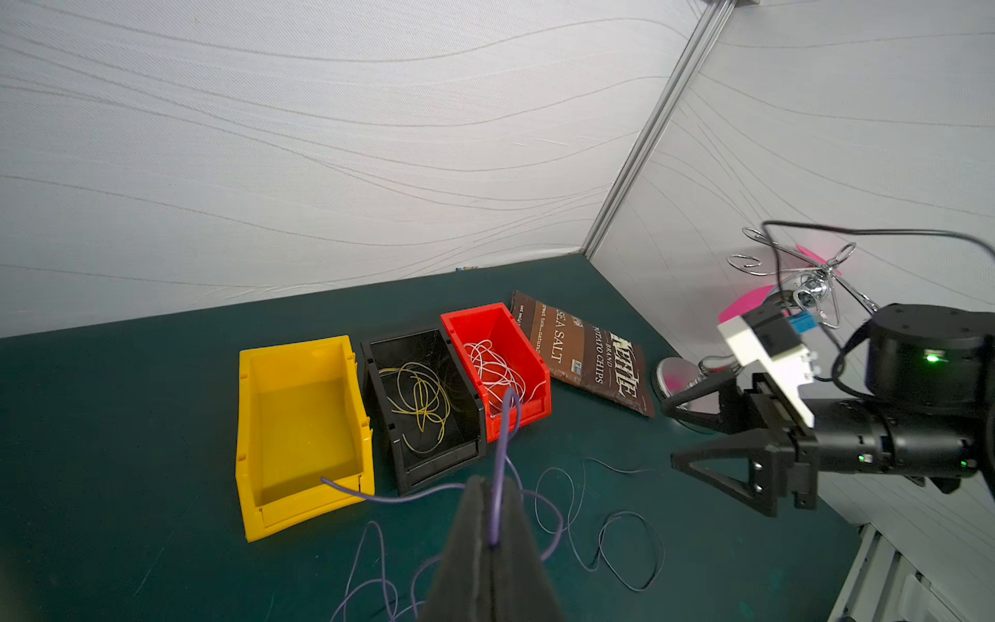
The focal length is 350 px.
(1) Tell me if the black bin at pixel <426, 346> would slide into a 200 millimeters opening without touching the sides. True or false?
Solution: true
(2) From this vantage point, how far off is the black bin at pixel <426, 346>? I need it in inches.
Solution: 20.7 inches
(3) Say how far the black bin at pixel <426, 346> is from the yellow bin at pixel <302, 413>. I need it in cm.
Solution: 17.9 centimeters
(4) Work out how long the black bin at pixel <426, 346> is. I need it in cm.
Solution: 18.1 centimeters
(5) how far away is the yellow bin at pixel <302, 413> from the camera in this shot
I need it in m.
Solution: 0.448 meters
